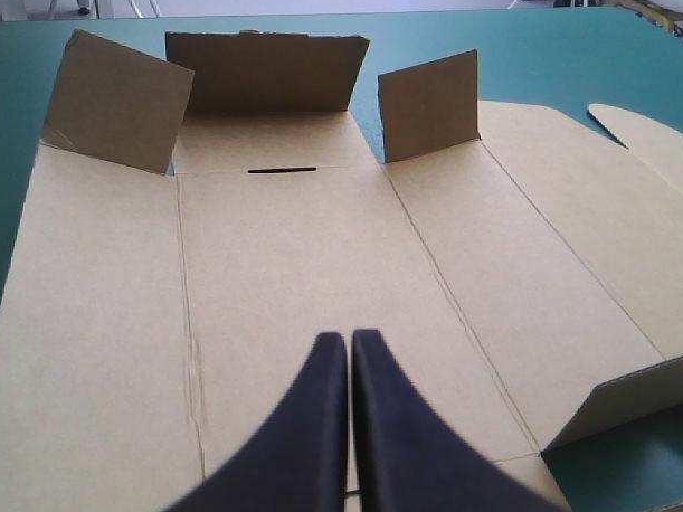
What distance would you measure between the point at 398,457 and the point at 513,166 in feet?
1.596

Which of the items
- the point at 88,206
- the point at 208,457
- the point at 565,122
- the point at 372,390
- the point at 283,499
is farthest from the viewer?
the point at 565,122

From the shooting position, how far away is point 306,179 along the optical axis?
0.471m

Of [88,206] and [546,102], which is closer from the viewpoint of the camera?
[88,206]

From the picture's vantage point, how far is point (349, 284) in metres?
0.385

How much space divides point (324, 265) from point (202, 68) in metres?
0.233

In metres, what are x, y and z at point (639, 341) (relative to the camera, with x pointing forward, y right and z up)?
(0.374, 0.198, -0.057)

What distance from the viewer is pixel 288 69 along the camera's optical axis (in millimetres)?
515

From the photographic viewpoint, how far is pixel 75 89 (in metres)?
0.437

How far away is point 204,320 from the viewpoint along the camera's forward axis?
35.0 centimetres

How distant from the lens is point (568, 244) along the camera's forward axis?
442 millimetres

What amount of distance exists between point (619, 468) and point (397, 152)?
1.011ft

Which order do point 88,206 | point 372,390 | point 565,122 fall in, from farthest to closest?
1. point 565,122
2. point 88,206
3. point 372,390

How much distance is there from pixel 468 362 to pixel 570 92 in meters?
0.446

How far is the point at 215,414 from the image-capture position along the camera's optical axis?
304mm

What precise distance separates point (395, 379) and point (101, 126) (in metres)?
0.427

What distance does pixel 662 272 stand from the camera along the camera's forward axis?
428mm

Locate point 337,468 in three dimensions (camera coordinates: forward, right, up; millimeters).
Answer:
(73, -1, -27)

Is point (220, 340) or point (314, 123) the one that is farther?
point (314, 123)

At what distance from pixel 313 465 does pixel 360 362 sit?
1.22 inches

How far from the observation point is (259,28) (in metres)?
0.705

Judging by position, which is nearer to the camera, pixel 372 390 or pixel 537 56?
pixel 372 390

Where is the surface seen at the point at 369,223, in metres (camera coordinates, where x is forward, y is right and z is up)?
(0.437, 0.022, 0.026)
